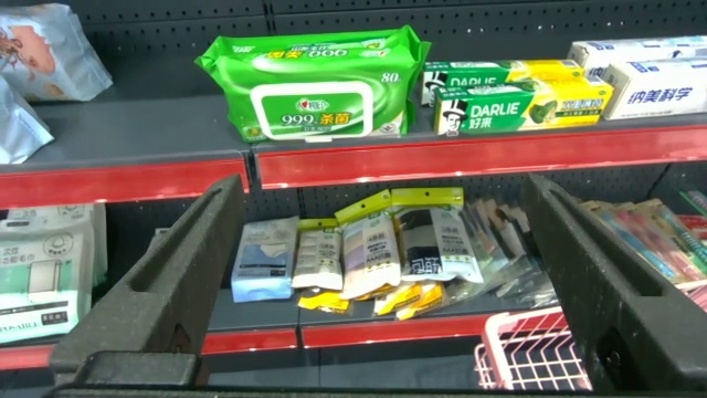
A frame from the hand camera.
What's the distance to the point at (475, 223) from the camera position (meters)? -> It's roughly 0.788 m from the lens.
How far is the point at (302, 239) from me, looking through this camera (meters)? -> The camera is 0.800 m from the point at (302, 239).
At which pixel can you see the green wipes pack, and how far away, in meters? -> (315, 82), 0.334 m
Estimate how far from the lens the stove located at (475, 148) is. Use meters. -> I don't see a stove.
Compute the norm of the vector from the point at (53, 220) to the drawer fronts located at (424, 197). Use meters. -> I can't find the drawer fronts in this picture.
